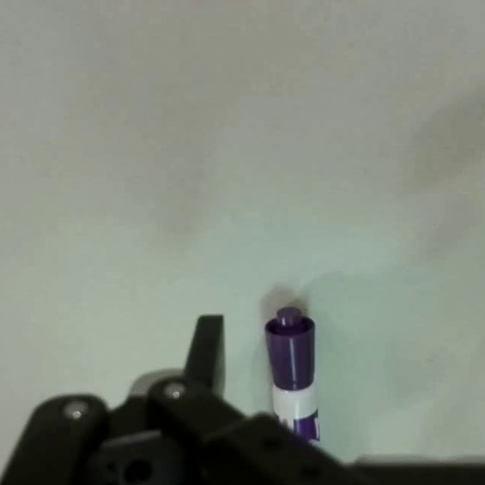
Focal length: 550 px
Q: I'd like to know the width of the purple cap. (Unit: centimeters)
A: 1.7 cm
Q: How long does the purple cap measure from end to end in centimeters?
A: 3.0 cm
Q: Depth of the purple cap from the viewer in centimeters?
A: 19.9 cm
